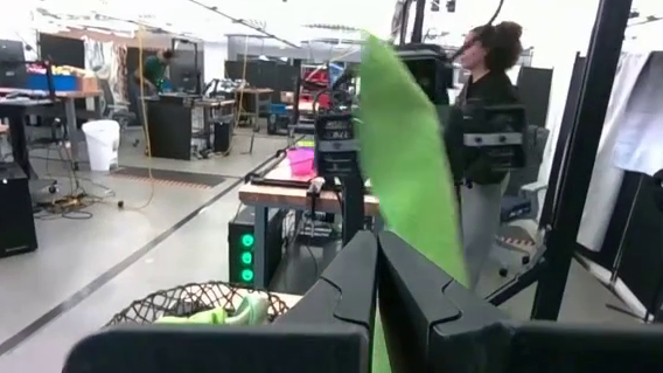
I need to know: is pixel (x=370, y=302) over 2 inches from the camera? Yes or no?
yes
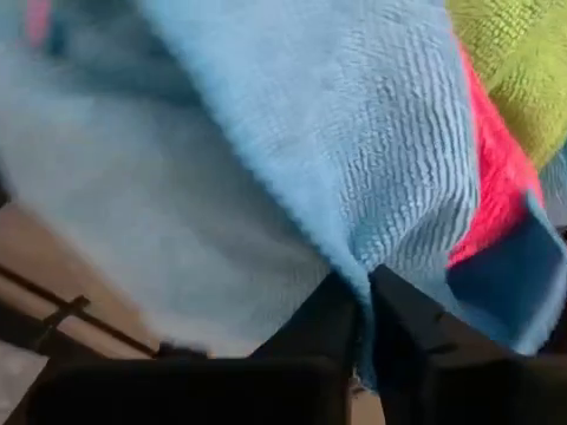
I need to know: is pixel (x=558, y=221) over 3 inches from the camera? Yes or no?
yes
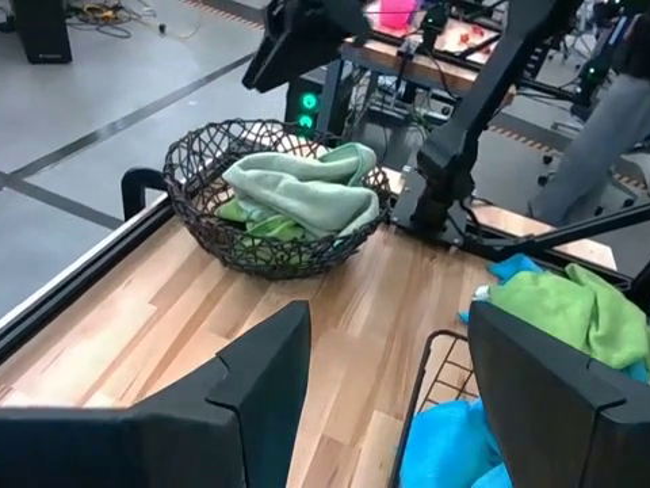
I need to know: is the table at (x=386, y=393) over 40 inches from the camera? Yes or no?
no
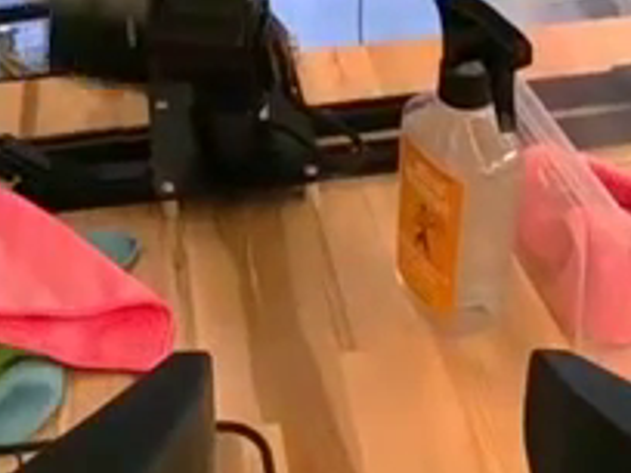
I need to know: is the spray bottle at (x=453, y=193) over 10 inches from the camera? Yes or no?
yes
